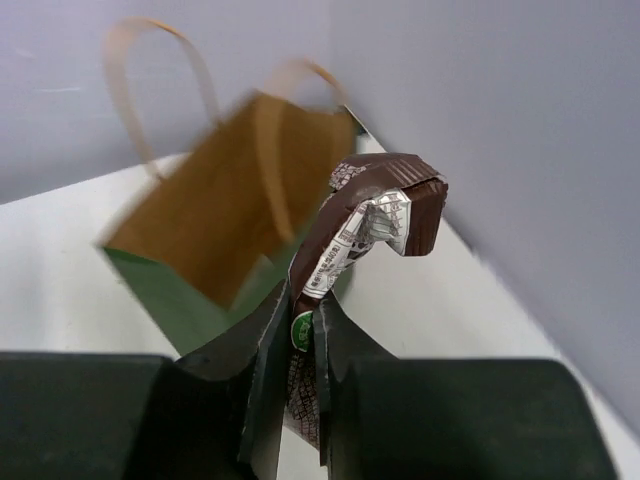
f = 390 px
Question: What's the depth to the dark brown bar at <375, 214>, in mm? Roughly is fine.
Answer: 115

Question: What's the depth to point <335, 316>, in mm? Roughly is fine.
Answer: 105

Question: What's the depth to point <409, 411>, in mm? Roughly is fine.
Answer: 31

